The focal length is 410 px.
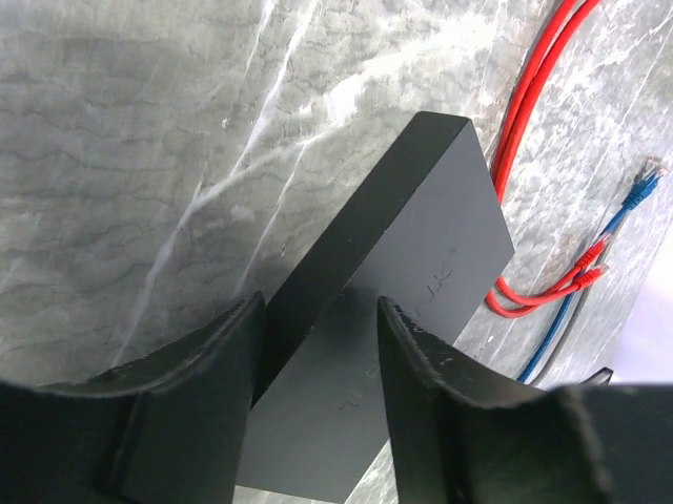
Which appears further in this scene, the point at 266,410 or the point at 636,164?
the point at 636,164

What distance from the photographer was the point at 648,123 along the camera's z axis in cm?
38.0

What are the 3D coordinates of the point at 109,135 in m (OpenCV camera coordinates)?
(-0.057, -0.030, 0.103)

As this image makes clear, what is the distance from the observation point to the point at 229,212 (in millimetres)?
133

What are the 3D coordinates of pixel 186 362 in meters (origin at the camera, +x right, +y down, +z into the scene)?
(-0.030, 0.022, 0.084)

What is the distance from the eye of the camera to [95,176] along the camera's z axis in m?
0.104

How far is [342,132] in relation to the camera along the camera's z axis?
0.495ft

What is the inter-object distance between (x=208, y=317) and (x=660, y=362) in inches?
32.00

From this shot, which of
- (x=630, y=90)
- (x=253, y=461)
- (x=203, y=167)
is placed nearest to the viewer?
(x=203, y=167)

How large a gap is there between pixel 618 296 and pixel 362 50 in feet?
1.925

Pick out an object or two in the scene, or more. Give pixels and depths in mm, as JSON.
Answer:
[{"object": "loose blue plug", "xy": [643, 189], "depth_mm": 416}]

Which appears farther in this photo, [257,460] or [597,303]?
[597,303]

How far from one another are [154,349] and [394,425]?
0.263ft

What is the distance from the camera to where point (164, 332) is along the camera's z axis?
133 millimetres

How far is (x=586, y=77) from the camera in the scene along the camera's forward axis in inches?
10.42

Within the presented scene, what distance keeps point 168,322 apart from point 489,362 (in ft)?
0.898

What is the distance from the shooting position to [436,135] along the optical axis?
0.503 ft

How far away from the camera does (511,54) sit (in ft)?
0.665
